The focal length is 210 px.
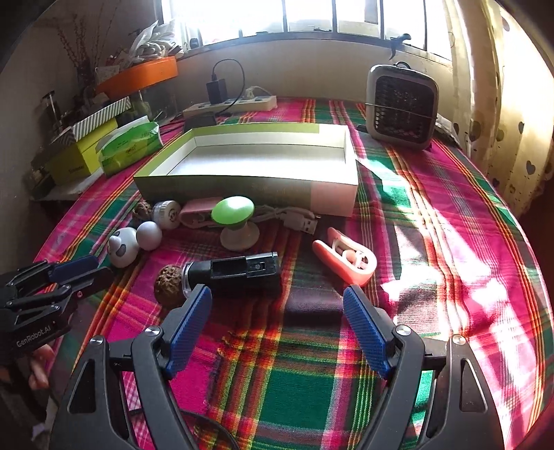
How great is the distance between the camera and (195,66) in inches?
19.90

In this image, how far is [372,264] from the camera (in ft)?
0.430

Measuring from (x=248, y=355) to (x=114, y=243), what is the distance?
153 mm

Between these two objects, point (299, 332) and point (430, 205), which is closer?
point (299, 332)

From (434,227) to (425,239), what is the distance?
2.4 centimetres

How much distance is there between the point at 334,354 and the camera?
0.109m

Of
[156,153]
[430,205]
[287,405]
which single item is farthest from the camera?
[156,153]

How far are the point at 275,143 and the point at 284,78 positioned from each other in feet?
1.294

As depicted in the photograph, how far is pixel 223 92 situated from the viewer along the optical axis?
0.468 metres

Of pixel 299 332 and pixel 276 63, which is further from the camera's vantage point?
pixel 276 63

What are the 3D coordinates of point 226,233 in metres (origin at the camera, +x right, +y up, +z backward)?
(-0.041, -0.001, -0.177)

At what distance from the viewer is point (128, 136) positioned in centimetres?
31.8

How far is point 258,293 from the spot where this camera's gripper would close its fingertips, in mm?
15

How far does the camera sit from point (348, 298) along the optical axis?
0.347ft

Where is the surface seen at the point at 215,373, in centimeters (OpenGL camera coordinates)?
(-3.6, -8.5, -10.5)

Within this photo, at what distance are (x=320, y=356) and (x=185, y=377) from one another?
0.277 ft

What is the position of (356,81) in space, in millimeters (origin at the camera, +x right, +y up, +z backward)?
(236, 436, -470)

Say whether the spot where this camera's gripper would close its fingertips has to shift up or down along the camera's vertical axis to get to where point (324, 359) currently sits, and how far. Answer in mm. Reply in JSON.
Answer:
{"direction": "down", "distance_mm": 39}

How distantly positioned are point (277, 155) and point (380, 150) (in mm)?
156

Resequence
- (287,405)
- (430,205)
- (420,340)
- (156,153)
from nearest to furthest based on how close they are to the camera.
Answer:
1. (420,340)
2. (287,405)
3. (430,205)
4. (156,153)

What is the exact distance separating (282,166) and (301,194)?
0.090 meters

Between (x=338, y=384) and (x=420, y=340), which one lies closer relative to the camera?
(x=420, y=340)

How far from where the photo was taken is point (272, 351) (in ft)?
0.372

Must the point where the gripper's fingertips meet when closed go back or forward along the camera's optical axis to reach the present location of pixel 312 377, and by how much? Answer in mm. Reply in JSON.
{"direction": "back", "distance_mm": 29}

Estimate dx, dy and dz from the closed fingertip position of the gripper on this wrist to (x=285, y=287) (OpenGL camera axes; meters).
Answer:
(0.006, -0.001, -0.014)

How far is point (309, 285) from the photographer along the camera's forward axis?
144 mm

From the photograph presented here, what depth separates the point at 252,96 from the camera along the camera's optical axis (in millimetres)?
471
